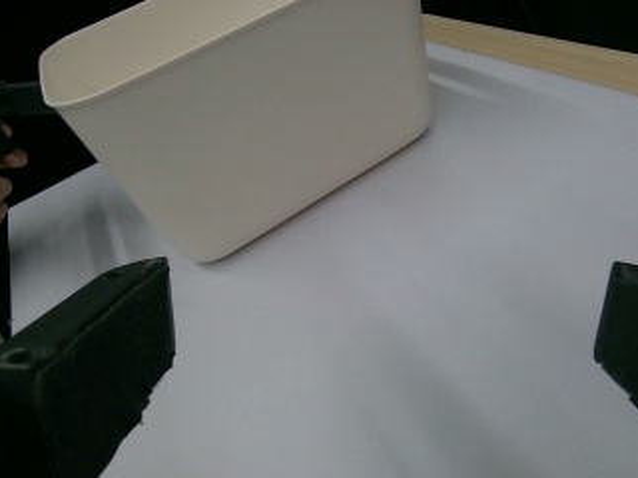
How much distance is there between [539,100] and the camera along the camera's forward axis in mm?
355

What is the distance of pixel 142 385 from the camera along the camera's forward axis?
0.243 feet

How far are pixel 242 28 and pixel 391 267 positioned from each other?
0.551 feet

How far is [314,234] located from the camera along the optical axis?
32.8 centimetres

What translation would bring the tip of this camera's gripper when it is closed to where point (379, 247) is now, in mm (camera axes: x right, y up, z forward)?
(28, 0, 185)

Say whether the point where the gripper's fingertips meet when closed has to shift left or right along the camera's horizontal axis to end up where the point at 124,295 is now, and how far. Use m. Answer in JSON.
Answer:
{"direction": "left", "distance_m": 0.044}

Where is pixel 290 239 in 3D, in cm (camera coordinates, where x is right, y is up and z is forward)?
(-2.1, -0.1, 33.2)

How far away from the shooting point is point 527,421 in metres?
0.19

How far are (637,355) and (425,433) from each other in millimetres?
157

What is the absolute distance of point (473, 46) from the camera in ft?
1.63

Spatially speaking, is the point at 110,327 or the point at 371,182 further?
the point at 371,182

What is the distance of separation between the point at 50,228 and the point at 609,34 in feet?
4.57

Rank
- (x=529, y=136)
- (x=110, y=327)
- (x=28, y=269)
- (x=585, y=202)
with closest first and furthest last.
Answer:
(x=110, y=327), (x=585, y=202), (x=529, y=136), (x=28, y=269)

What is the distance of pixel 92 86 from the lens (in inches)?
14.70

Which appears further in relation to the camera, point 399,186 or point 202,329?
point 399,186

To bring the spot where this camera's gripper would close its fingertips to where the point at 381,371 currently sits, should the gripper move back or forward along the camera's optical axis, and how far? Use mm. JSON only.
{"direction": "forward", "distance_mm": 122}

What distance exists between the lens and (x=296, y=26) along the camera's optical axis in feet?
0.84

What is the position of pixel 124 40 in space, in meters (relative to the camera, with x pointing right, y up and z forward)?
(-0.164, 0.168, 0.374)

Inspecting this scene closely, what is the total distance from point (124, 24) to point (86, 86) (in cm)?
6.1

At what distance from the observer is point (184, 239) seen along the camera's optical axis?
30.7 cm

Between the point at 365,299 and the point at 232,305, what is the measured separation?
9.5 cm

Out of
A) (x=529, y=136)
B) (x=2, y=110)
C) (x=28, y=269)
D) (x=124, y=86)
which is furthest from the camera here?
(x=28, y=269)

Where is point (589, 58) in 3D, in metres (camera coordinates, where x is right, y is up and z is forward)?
(0.268, 0.179, 0.413)

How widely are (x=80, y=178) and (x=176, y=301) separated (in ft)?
0.92

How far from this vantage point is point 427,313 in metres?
0.25

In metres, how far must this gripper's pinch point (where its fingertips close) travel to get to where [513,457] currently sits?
0.14

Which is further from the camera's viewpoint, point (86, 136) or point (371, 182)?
point (371, 182)
